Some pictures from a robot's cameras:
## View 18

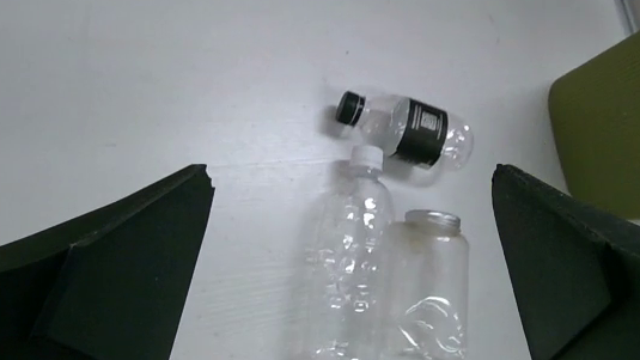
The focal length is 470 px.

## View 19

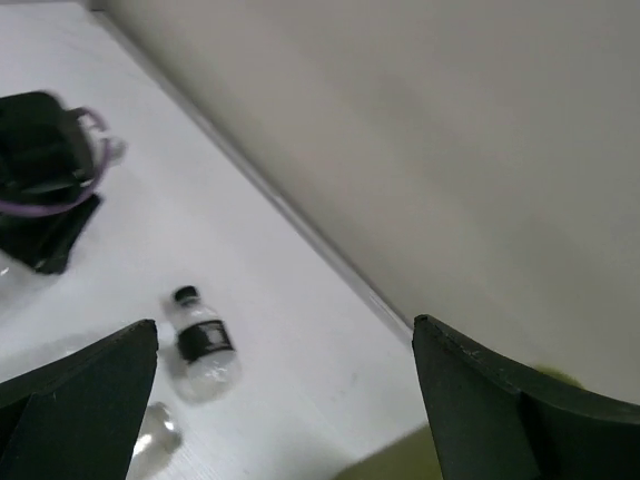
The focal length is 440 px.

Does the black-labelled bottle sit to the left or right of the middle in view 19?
Left
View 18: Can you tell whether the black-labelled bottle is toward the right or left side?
Right
